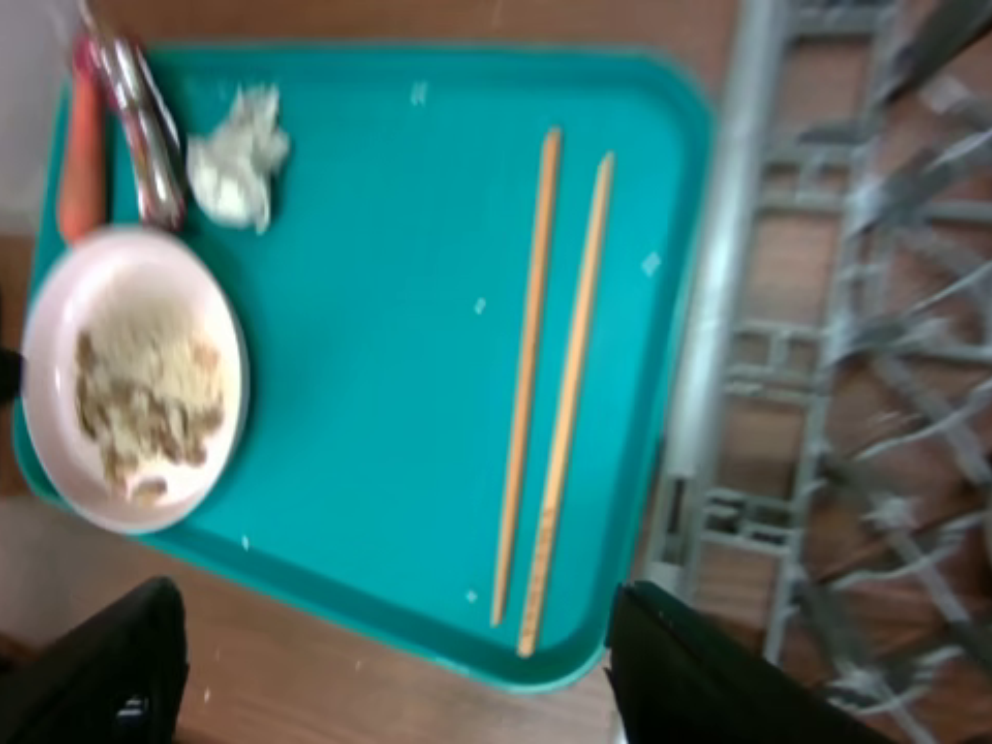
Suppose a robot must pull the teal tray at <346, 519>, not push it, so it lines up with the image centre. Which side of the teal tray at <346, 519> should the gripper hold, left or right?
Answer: right
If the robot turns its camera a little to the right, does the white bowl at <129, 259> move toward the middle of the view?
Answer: no
